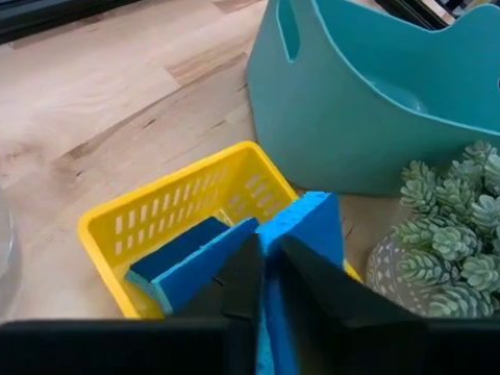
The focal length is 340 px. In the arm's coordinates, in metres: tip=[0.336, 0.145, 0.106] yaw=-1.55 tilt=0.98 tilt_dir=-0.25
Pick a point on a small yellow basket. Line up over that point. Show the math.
Small yellow basket: at (178, 203)
Going straight down, the gripper lands at: (188, 322)
Gap right in the image ≈ -0.020 m
Gap up in the image ≈ 0.056 m
Image right, in the arm's axes = (cos(yaw), sin(yaw)) = (cos(-1.55), sin(-1.55)) = (0.021, -1.000)
Image up, in the arm's axes = (-sin(yaw), cos(yaw)) = (1.000, 0.021)
Move = gap right * image right + gap up * image up = -0.020 * (0.021, -1.000) + 0.056 * (1.000, 0.021) = (0.056, 0.021) m
New position = tip + move = (0.336, 0.145) + (0.056, 0.021) = (0.392, 0.166) m
Distance to move = sqrt(0.056^2 + 0.021^2) = 0.060 m
Lined up already (within 0.02 m)? 0.060 >= 0.02, so no
